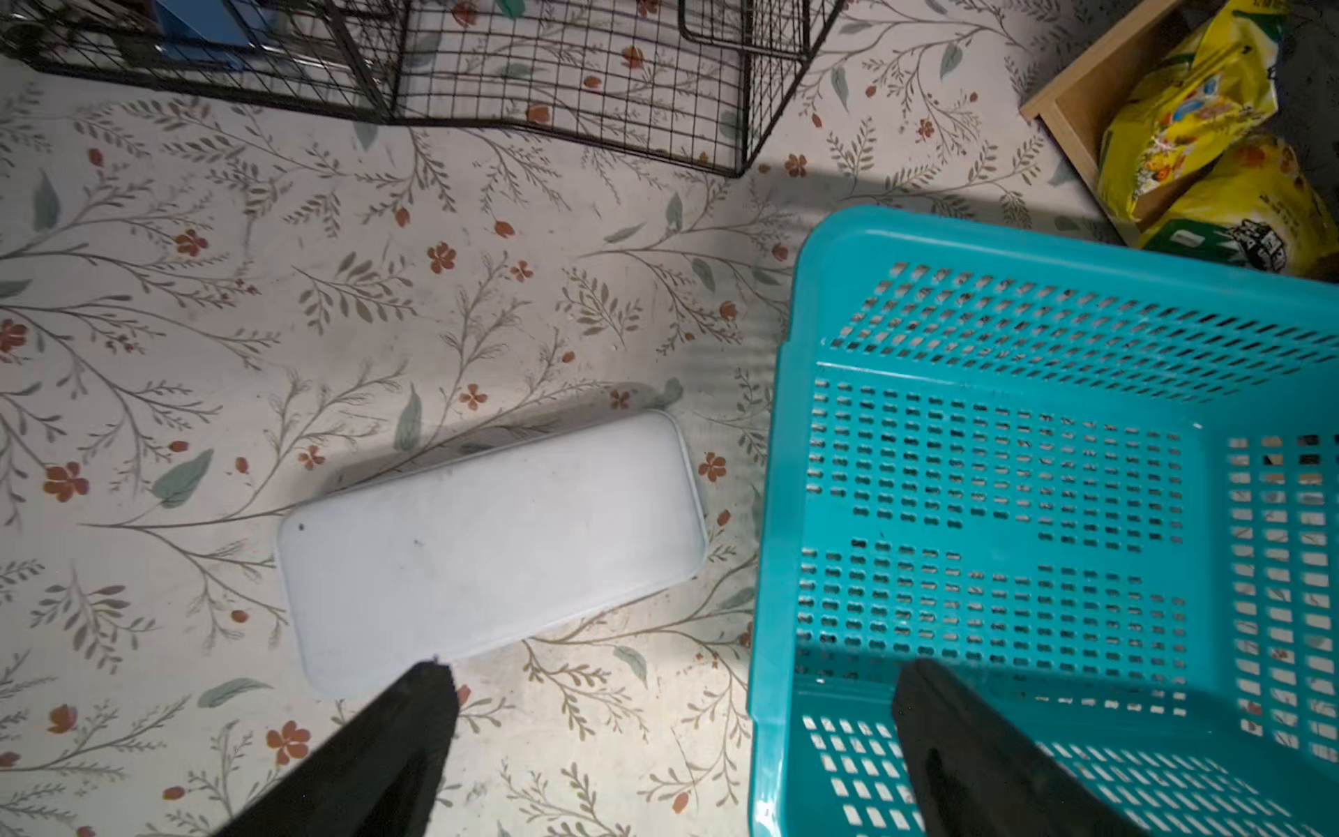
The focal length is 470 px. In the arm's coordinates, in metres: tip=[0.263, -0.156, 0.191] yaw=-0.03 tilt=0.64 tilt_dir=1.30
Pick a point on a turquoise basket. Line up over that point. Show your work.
Turquoise basket: pixel (1053, 469)
Where the gripper would land: (619, 570)
Offset right in the image ≈ 0.273 m
Offset up in the image ≈ 0.049 m
Image right, in the arm's axes = (cos(yaw), sin(yaw)) = (cos(-0.03), sin(-0.03)) = (1.000, -0.030)
Image up, in the arm's axes = (-sin(yaw), cos(yaw)) = (0.030, 1.000)
Move = offset right × image right + offset up × image up = 0.273 × (1.000, -0.030) + 0.049 × (0.030, 1.000) = (0.274, 0.041) m
New position = tip + move = (0.263, -0.156) + (0.274, 0.041) = (0.537, -0.115) m
Length of the move = √(0.274² + 0.041²) = 0.277 m
Lined up to begin with (within 0.02 m)? 0.277 ≥ 0.02, so no
